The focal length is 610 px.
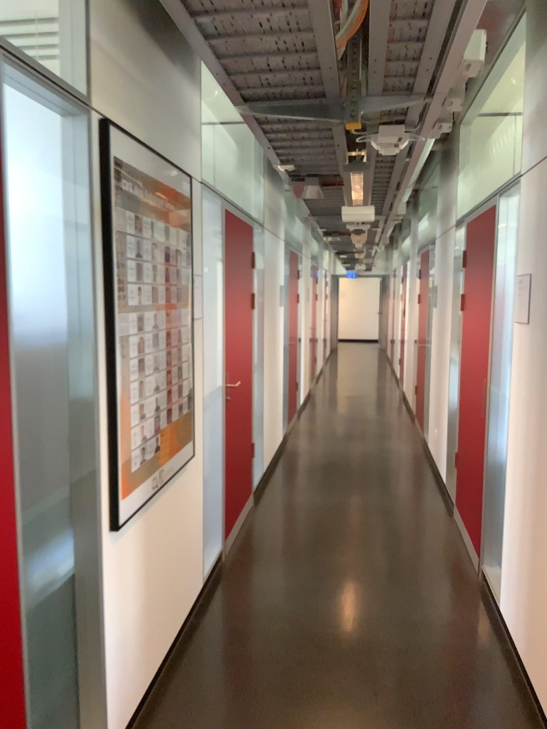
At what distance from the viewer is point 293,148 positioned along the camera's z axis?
301 centimetres

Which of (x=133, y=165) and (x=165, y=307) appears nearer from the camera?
(x=133, y=165)

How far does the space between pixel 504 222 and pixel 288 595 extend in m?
2.30

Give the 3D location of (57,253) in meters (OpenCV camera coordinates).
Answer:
(-0.65, -0.31, 1.84)

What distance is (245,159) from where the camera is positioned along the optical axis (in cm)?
395

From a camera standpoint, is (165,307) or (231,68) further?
(165,307)

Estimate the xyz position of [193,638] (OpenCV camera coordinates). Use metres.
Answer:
(-0.37, 1.31, 2.85)

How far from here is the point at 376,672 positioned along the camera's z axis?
8.55 feet

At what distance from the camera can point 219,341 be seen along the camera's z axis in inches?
142

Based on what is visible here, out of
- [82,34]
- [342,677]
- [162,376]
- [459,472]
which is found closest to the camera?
[82,34]

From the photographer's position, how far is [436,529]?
13.6 ft

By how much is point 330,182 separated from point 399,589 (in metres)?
2.54

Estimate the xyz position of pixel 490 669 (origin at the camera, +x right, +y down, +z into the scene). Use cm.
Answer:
(94, 134, 263)

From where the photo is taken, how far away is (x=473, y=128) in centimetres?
403

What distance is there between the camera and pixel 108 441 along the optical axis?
6.51ft

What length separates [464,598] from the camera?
3.25m

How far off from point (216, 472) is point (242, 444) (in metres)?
0.86

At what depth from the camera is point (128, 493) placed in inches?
83.8

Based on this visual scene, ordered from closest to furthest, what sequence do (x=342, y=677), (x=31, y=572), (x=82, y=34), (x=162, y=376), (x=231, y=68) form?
1. (x=31, y=572)
2. (x=82, y=34)
3. (x=231, y=68)
4. (x=162, y=376)
5. (x=342, y=677)

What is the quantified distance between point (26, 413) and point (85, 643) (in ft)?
2.81

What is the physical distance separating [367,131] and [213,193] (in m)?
0.93

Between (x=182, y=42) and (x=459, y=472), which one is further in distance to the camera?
(x=459, y=472)

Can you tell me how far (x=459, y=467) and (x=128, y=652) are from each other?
2832mm
